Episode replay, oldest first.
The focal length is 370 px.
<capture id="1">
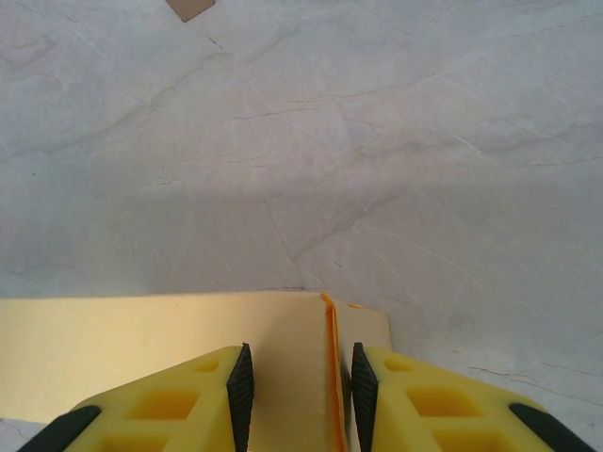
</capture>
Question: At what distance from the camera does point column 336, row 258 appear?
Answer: 0.199m

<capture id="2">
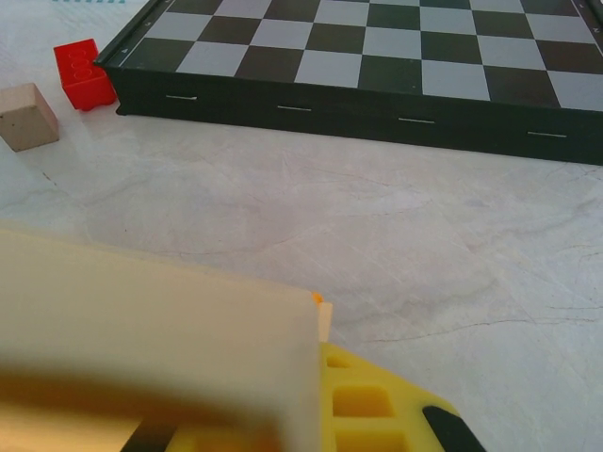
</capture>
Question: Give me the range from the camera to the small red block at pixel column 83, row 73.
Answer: 0.277m

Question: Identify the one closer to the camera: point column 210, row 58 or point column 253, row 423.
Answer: point column 253, row 423

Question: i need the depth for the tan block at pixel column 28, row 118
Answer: 0.243m

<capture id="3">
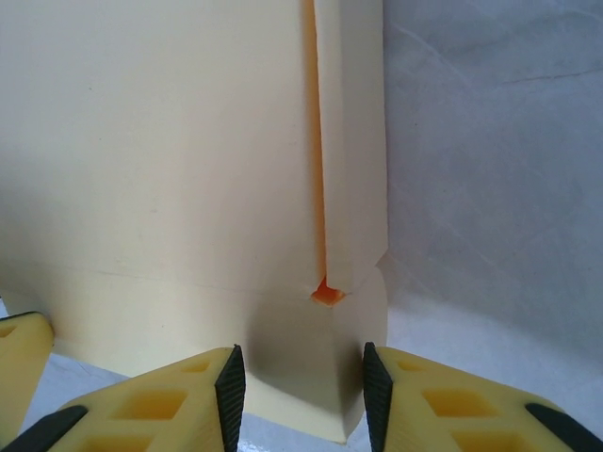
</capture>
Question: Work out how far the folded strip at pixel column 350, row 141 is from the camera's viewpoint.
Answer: 0.078m

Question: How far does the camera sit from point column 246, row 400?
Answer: 0.098m

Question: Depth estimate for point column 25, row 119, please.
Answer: 0.109m

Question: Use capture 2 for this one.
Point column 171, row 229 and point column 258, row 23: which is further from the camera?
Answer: point column 258, row 23

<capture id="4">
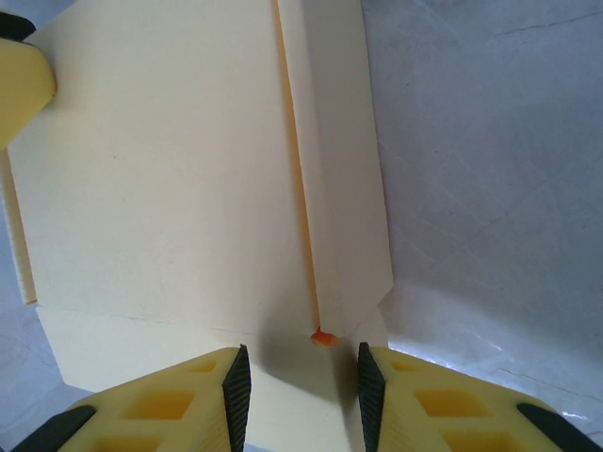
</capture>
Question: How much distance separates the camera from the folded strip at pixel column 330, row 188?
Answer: 0.087m

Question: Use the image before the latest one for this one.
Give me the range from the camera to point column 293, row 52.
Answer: 0.073m

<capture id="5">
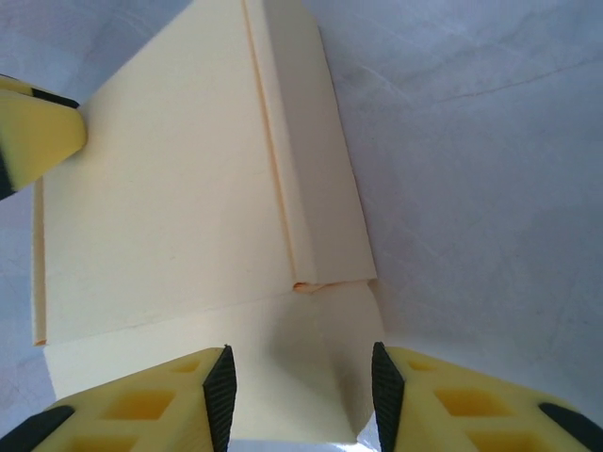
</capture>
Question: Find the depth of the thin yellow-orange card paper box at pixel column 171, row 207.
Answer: 0.122m

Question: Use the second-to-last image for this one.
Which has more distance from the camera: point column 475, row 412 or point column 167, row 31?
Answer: point column 167, row 31

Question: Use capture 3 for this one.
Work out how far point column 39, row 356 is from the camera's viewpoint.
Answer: 0.131m

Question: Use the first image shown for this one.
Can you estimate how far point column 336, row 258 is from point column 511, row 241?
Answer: 0.084m

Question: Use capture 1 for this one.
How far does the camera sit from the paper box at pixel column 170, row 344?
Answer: 0.104m

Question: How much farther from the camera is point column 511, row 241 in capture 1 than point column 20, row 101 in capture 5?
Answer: 0.039m

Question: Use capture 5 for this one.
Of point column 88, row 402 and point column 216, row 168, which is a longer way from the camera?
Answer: point column 216, row 168

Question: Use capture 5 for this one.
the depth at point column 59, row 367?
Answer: 0.160m

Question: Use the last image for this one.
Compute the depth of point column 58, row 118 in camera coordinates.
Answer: 0.146m

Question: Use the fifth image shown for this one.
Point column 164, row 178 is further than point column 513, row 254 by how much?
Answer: 0.022m

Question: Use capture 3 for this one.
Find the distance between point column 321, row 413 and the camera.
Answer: 0.089m

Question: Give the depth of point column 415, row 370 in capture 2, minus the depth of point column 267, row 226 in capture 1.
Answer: -0.052m

